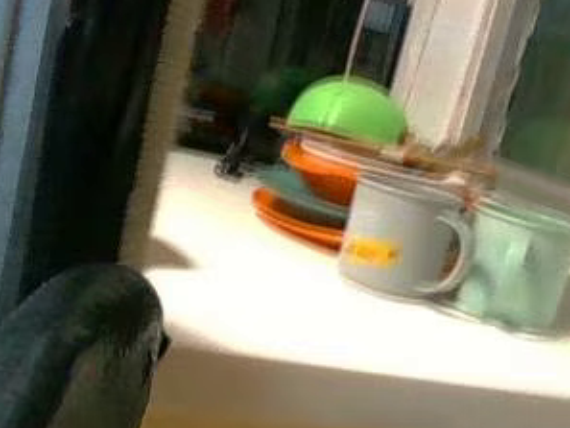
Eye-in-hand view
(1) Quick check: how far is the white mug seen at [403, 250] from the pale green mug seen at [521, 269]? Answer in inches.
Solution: 3.1
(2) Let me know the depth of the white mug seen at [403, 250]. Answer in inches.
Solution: 20.6
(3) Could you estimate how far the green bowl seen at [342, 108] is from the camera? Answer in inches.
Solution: 33.2
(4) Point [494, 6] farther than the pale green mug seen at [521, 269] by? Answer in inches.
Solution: 14.6
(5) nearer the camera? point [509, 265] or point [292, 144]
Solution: point [509, 265]
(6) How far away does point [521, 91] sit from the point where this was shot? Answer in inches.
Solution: 38.5
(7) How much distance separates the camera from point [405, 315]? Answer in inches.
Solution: 19.3
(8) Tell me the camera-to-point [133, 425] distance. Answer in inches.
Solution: 3.8
